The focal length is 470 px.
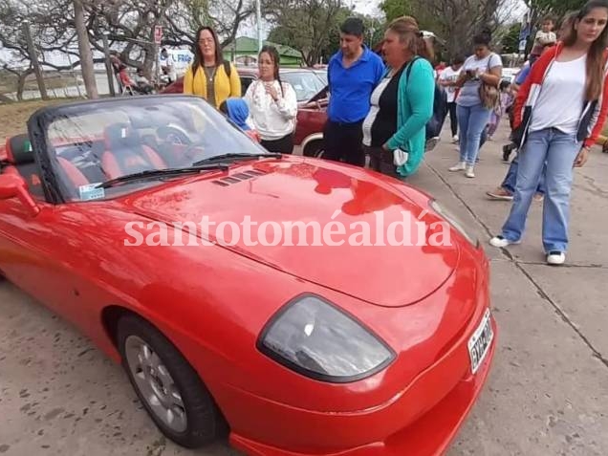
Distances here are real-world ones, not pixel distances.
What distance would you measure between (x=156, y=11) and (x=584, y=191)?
18073mm

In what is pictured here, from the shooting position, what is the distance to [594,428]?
2.09 m

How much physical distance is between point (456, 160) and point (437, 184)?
180 centimetres

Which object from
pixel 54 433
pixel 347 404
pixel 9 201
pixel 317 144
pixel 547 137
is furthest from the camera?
pixel 317 144

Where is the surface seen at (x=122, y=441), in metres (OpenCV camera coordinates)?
(-0.79, 0.93, 2.03)

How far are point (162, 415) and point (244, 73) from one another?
6.44 metres

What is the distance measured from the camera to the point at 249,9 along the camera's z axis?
25775mm

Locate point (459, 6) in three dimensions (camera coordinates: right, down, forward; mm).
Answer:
(8136, -11636, 24862)

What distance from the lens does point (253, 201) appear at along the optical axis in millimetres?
2235

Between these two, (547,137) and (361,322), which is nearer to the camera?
(361,322)

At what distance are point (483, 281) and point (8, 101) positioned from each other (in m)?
16.3

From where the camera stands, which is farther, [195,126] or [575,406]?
[195,126]

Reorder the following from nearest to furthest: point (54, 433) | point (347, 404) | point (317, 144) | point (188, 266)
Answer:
1. point (347, 404)
2. point (188, 266)
3. point (54, 433)
4. point (317, 144)

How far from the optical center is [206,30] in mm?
4370

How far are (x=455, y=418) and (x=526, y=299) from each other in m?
1.76

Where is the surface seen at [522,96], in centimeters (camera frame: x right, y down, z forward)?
(170, -103, 371)

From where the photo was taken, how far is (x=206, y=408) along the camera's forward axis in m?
1.72

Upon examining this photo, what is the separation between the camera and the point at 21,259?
97.3 inches

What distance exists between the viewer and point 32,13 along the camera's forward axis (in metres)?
17.6

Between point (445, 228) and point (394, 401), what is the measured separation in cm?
105

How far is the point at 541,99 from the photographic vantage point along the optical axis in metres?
3.51

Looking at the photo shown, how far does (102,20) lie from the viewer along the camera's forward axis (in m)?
20.5

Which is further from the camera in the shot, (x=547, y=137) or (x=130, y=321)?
(x=547, y=137)
